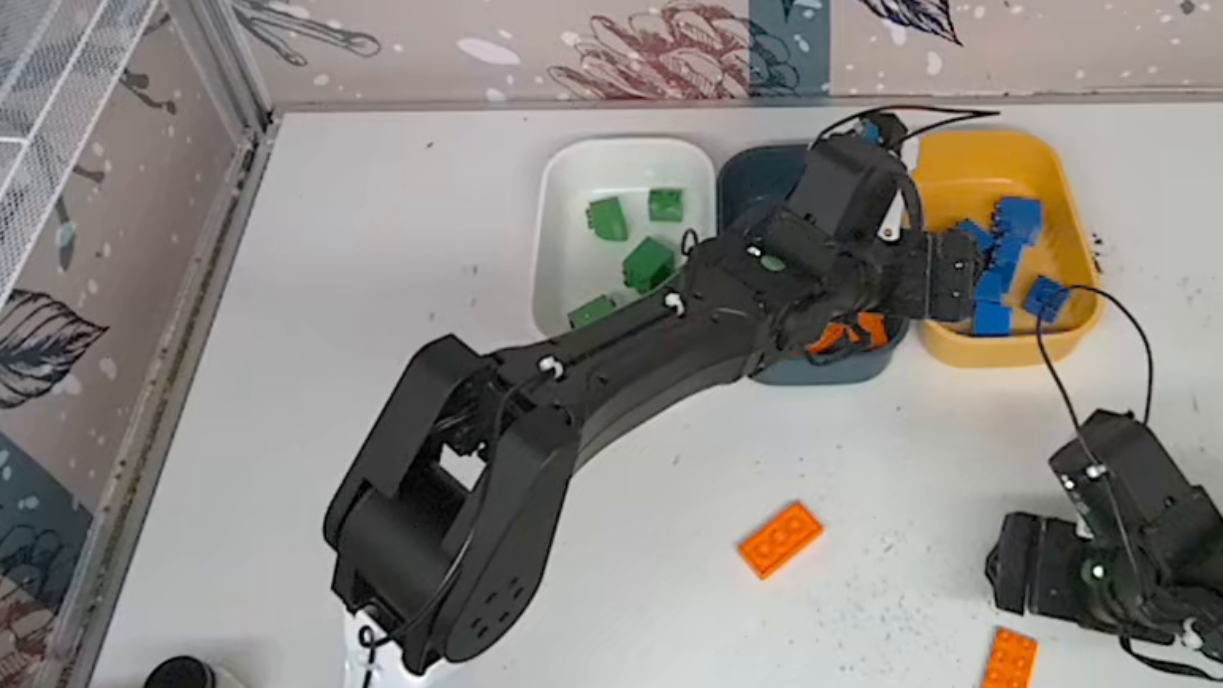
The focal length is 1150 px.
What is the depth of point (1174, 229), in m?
1.129
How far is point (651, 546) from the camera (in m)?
0.914
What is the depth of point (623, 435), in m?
0.608
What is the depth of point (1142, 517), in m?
0.674
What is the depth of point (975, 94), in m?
1.272
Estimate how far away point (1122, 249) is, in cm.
111.3
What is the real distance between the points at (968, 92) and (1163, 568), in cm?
69.2
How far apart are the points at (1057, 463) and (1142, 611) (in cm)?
9.9
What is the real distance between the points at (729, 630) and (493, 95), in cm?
64.8
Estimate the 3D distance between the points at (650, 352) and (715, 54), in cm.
67.6
